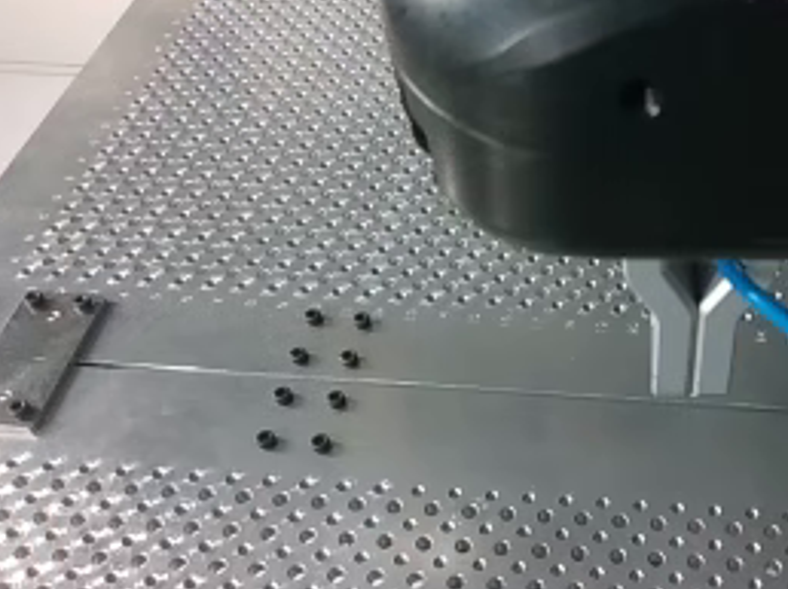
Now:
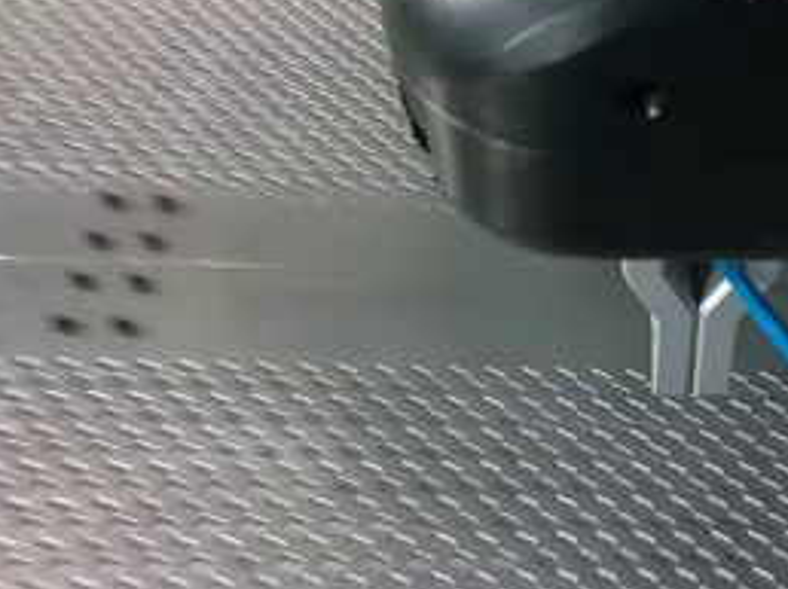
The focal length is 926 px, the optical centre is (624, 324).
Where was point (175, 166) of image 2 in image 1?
[373, 284]
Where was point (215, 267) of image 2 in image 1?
[406, 385]
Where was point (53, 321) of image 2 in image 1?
[257, 437]
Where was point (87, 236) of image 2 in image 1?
[291, 352]
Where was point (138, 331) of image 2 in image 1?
[336, 449]
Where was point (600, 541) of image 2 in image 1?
out of view
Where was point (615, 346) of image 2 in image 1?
out of view
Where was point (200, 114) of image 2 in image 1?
[396, 233]
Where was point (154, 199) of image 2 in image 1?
[353, 317]
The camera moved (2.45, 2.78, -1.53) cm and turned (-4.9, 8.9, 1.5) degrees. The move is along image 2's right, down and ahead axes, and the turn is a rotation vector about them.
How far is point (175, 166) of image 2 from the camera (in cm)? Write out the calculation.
Same point in image 1: (373, 284)
Lens distortion: small
Corrected for the turn = (373, 284) rotated by (4.9, -8.9, -1.5) degrees = (206, 208)
Shift in y = 208 - 166 = 42 px
Pixels from centre = 208 - 324 = -116 px
Depth = (focal length * move down - pixels from centre * move ahead) / shift = (926 * 2.78 - (-116) * (-1.53)) / 42 = (2574.28 - 177.48) / 42 = 2396.8 / 42 = 57.1 cm
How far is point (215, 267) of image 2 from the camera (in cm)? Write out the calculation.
Same point in image 1: (406, 385)
Lens distortion: small
Corrected for the turn = (406, 385) rotated by (4.9, -8.9, -1.5) degrees = (248, 315)
Shift in y = 315 - 267 = 48 px
Pixels from centre = 315 - 324 = -9 px
Depth = (focal length * move down - pixels from centre * move ahead) / shift = (926 * 2.78 - (-9) * (-1.53)) / 48 = (2574.28 - 13.77) / 48 = 2560.51 / 48 = 53.3 cm
